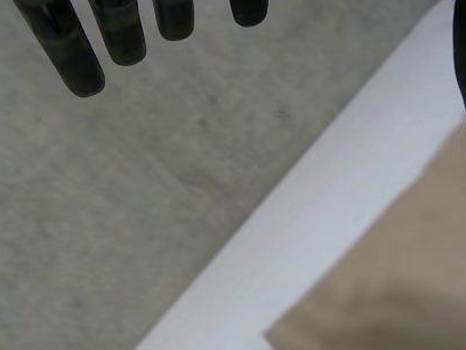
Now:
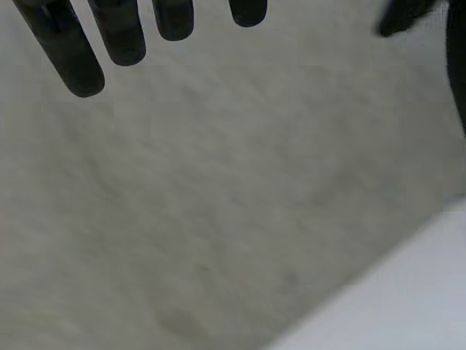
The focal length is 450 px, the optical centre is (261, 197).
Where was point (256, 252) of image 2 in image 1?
[248, 96]
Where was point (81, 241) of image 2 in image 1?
[82, 122]
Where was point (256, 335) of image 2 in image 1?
[267, 172]
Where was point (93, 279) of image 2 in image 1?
[104, 154]
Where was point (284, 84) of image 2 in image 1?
out of view
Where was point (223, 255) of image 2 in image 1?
[217, 106]
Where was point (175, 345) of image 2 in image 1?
[196, 196]
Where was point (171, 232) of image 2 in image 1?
[163, 95]
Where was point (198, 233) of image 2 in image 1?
[188, 91]
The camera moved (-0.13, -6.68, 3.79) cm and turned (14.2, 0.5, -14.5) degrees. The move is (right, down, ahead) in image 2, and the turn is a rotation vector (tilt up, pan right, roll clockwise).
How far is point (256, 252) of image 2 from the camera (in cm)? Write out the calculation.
Same point in image 1: (248, 96)
Lens distortion: small
Without the rotation = (248, 96) rotated by (-14.2, -0.5, 14.5) degrees = (256, 207)
Shift in y = 207 − 252 = -45 px
Pixels from centre = 207 − 197 = 10 px
Depth = (focal length × move down − pixels from centre × move ahead) ÷ shift = (450 × (-6.68) − 10 × 3.79) ÷ (-45) = (-3006 − 37.9) ÷ (-45) = -3043.9 ÷ (-45) = 67.6 cm
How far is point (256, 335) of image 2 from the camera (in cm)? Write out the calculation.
Same point in image 1: (267, 172)
Lens distortion: small
Without the rotation = (267, 172) rotated by (-14.2, -0.5, 14.5) degrees = (255, 285)
Shift in y = 285 − 335 = -50 px
Pixels from centre = 285 − 197 = 88 px
Depth = (focal length × move down − pixels from centre × move ahead) ÷ shift = (450 × (-6.68) − 88 × 3.79) ÷ (-50) = (-3006 − 333.52) ÷ (-50) = -3339.52 ÷ (-50) = 66.8 cm
